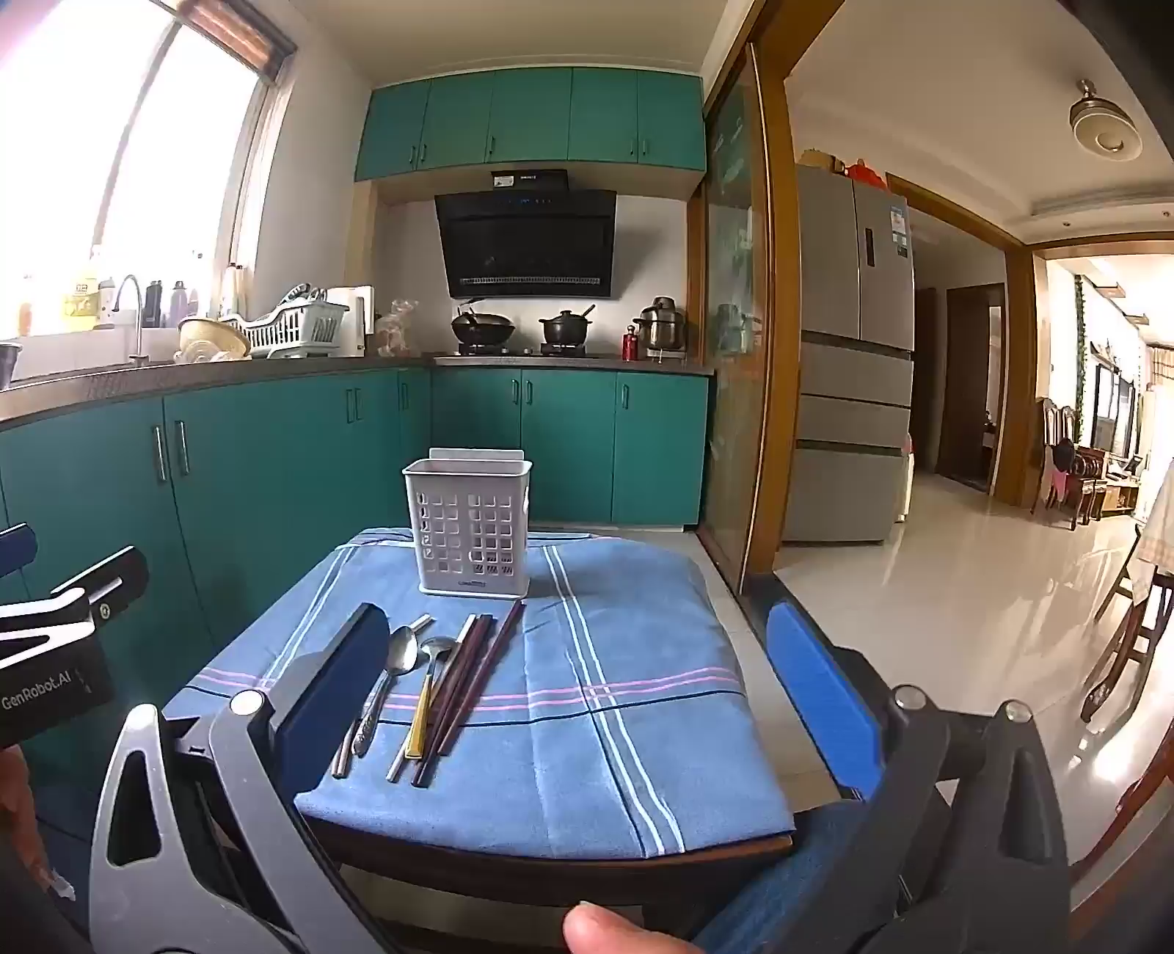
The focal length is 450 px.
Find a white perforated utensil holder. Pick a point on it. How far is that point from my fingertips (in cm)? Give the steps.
Where the fingertips would meet: pixel (584, 601), depth ≈ 12.9 cm
White perforated utensil holder: pixel (470, 505), depth ≈ 50.0 cm
Ahead = object depth − fingertip depth = 50.0 − 12.9 = 37.1 cm
Right of the fingertips ≈ -12.5 cm
Down from the fingertips ≈ -0.5 cm
Straight-line distance = √(ahead² + right² + down²) = √(37.1² + (-12.5)² + (-0.5)²) = 39.2 cm
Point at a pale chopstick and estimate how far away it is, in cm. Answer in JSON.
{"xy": [397, 763], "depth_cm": 26.5}
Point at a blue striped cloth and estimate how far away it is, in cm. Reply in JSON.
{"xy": [609, 737], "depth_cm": 31.4}
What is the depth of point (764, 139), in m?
1.144
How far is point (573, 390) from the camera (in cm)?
197.7
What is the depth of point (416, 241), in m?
2.235
